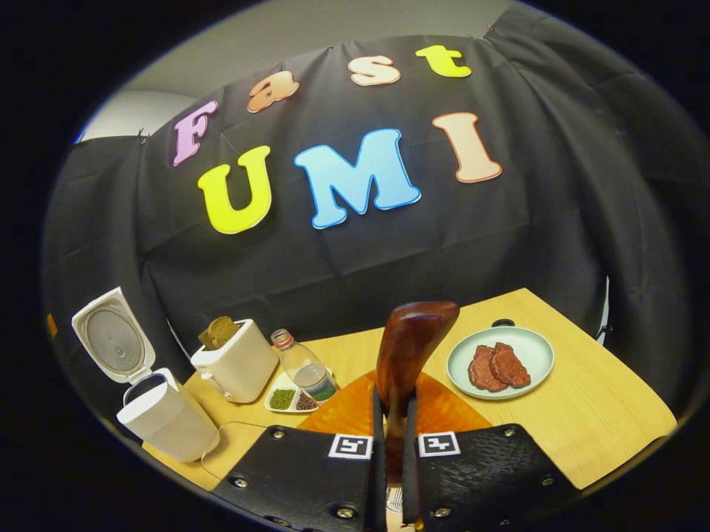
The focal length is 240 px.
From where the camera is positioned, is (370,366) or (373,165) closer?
(370,366)

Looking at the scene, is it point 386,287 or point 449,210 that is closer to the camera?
point 449,210

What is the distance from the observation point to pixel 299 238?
0.747 meters

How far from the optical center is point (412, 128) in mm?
613

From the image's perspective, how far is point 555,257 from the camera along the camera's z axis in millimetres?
549

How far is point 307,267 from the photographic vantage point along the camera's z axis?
2.495 feet

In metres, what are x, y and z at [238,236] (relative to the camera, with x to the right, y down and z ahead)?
(-0.419, -0.117, 0.774)

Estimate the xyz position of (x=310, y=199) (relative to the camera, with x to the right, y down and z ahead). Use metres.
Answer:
(-0.145, -0.234, 0.717)

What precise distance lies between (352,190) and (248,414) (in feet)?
2.436

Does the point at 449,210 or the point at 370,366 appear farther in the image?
the point at 449,210

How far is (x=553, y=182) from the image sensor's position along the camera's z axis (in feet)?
1.613

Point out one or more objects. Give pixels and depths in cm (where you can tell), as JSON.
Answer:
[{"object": "rice cooker", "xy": [165, 417]}, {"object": "white toaster", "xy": [235, 362], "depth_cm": 45.6}, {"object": "wooden table", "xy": [583, 421]}, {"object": "pale plate", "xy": [500, 353], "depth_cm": 34.4}, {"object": "small bottle", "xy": [302, 366], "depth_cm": 32.6}, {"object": "wooden spoon", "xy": [409, 347], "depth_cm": 8.7}]

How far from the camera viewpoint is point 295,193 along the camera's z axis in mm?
721

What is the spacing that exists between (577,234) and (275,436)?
0.819 metres

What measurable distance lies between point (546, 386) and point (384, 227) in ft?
2.005

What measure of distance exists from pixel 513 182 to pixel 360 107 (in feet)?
1.878

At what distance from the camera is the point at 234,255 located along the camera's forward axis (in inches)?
31.08

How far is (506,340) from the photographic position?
37.8cm
